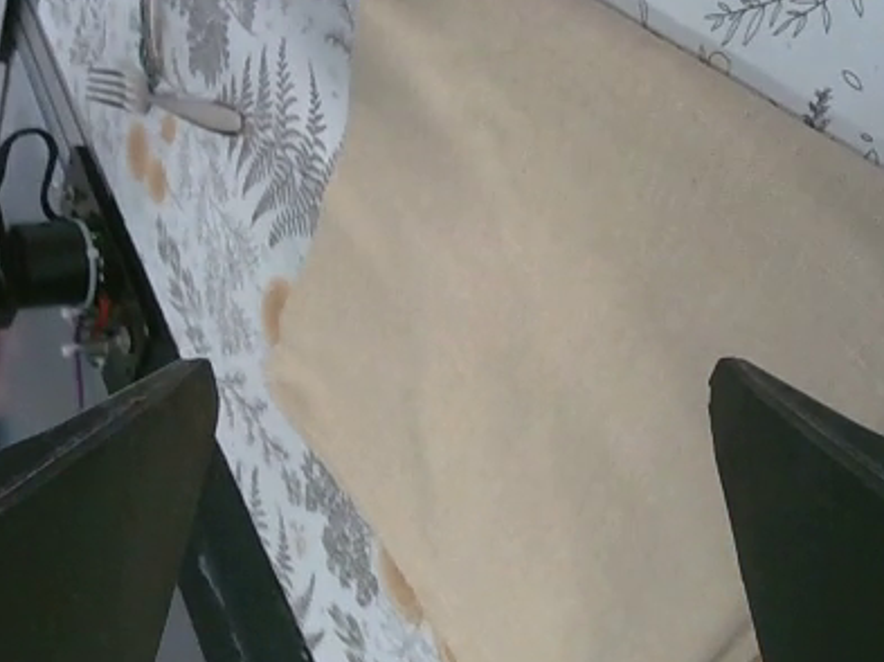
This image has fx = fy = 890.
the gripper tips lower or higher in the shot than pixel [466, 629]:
higher
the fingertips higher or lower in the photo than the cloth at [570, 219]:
lower
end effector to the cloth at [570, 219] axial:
12 cm
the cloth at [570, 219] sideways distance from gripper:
3 cm to the right
